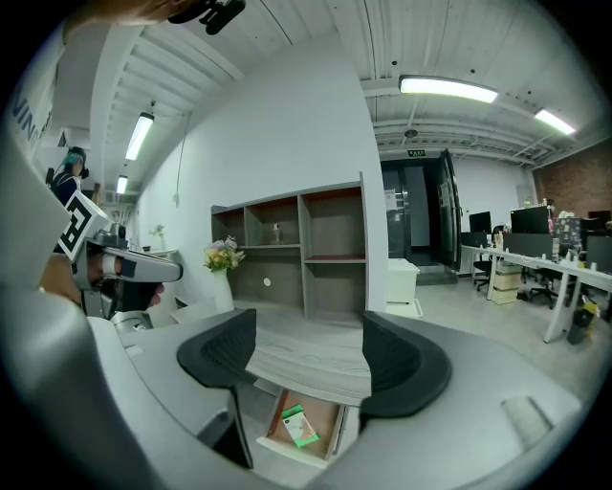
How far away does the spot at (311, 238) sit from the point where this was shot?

Its depth is about 26.3 in.

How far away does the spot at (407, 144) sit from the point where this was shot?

Its depth is about 85.1 in.

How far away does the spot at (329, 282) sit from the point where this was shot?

Its depth is about 26.4 in.

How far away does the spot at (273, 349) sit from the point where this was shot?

Its depth is about 16.1 in.

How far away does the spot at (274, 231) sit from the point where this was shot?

Its depth is about 26.9 in.

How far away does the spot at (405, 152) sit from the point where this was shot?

Its depth is about 82.4 in.

